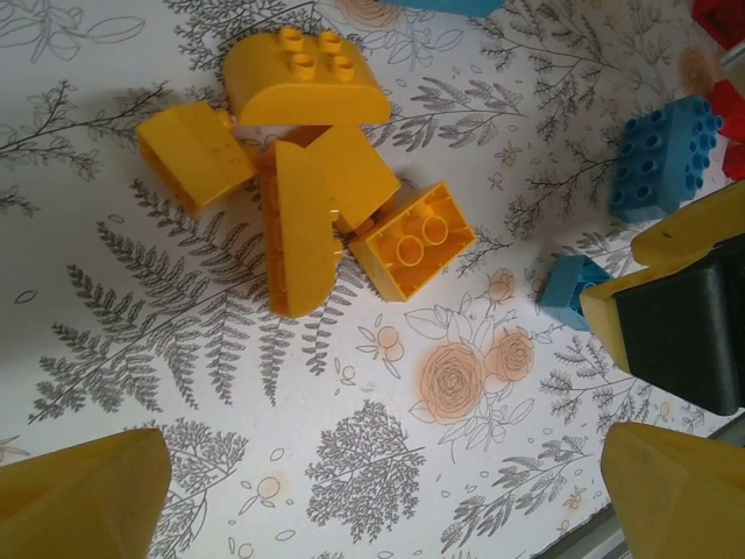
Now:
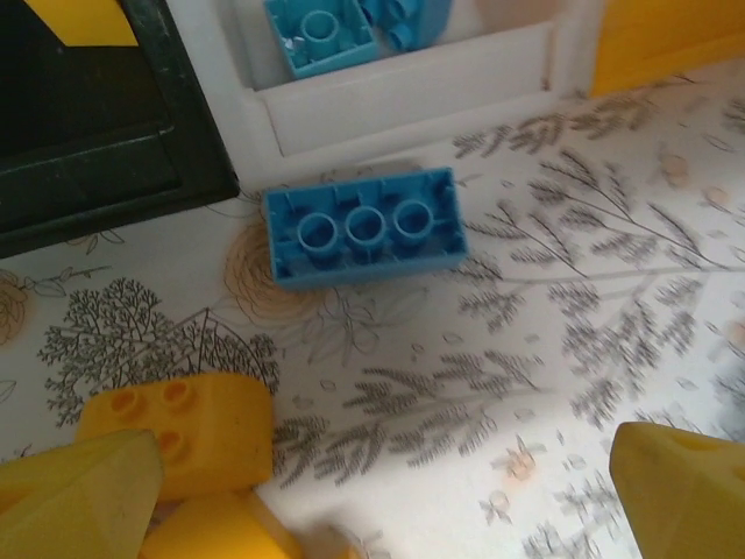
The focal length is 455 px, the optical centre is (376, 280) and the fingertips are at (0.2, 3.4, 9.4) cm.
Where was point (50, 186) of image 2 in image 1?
out of view
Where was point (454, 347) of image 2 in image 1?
[477, 76]
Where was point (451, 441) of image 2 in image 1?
[473, 137]
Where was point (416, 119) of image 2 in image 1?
out of view
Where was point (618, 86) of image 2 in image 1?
out of view
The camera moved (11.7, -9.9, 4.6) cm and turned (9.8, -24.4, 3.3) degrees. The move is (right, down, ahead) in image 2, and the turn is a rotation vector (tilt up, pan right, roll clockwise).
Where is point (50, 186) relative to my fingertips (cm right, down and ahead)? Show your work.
Same point in image 1: out of view, so can't triangulate
Depth by eye: about 13.5 cm
Right of the camera = (x - centre x) * depth / focal length = (50 - 376) * 13.5 / 455 = -9.7 cm
Down from the camera = (y - centre y) * depth / focal length = (186 - 280) * 13.5 / 455 = -2.8 cm
From the fingertips = (right, down, depth) - fingertips = (-9.7, -2.8, 13.5) - (0.2, 3.4, 9.4) = (-9.9, -6.2, 4.1) cm
Would closing now pinch that exact spot? no
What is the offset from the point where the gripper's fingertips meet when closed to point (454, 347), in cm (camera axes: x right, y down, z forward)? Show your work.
Same point in image 1: (477, 76)
Lens distortion: small
Without the rotation = (477, 76) rotated by (-9.8, 24.4, -3.3) degrees = (689, 122)
Disparity in x = 689 - 454 = 235 px
Pixels from centre = 689 - 376 = 313 px
Depth = (focal length * move right - pixels from centre * move ahead) / disparity = (455 * 11.7 - 313 * 4.6) / 235 = (5323.5 - 1439.8) / 235 = 3883.7 / 235 = 16.5 cm
Right of the camera = (x - centre x) * depth / focal length = (454 - 376) * 16.5 / 455 = 2.8 cm
Down from the camera = (y - centre y) * depth / focal length = (347 - 280) * 16.5 / 455 = 2.4 cm
From the fingertips = (right, down, depth) - fingertips = (2.8, 2.4, 16.5) - (0.2, 3.4, 9.4) = (2.6, -1.0, 7.1) cm
Would closing now pinch that exact spot? no
